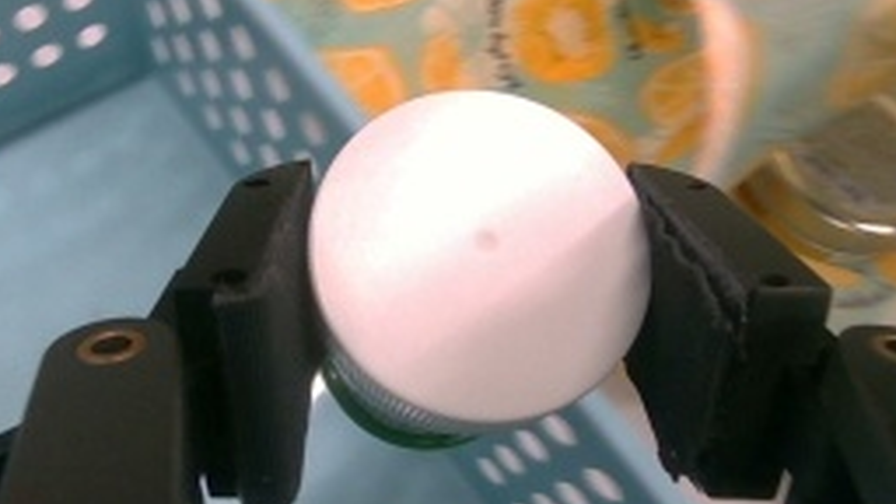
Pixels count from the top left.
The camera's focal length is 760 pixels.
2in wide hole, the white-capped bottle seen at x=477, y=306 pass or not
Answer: yes
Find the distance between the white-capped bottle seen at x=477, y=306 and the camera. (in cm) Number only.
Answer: 7.9
